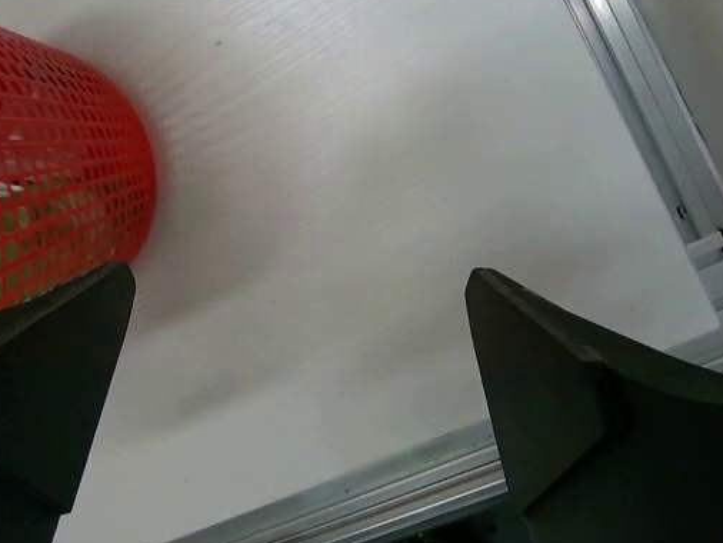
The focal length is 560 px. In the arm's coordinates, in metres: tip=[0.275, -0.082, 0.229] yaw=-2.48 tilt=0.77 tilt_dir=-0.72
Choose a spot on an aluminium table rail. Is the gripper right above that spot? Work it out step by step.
Aluminium table rail: at (636, 66)
Spot straight below the gripper: (371, 199)
Error right in the image ≈ 0.157 m
Error up in the image ≈ 0.083 m
Image right, in the arm's axes = (cos(yaw), sin(yaw)) = (cos(-2.48), sin(-2.48)) = (-0.789, -0.614)
Image up, in the arm's axes = (-sin(yaw), cos(yaw)) = (0.614, -0.789)
Move = error right × image right + error up × image up = 0.157 × (-0.789, -0.614) + 0.083 × (0.614, -0.789) = (-0.073, -0.162) m
New position = tip + move = (0.275, -0.082) + (-0.073, -0.162) = (0.202, -0.244) m
Distance to move = √((-0.073)² + (-0.162)²) = 0.178 m
Lined up (within 0.02 m)? 0.178 ≥ 0.02, so no
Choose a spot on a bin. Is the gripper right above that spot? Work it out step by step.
Bin: at (23, 187)
Spot straight below the gripper: (371, 199)
Error right in the image ≈ -0.122 m
Error up in the image ≈ 0.018 m
Image right, in the arm's axes = (cos(yaw), sin(yaw)) = (cos(-2.48), sin(-2.48)) = (-0.789, -0.614)
Image up, in the arm's axes = (-sin(yaw), cos(yaw)) = (0.614, -0.789)
Move = error right × image right + error up × image up = -0.122 × (-0.789, -0.614) + 0.018 × (0.614, -0.789) = (0.107, 0.061) m
New position = tip + move = (0.275, -0.082) + (0.107, 0.061) = (0.382, -0.021) m
Distance to move = √(0.107² + 0.061²) = 0.123 m
Lined up (within 0.02 m)? 0.123 ≥ 0.02, so no
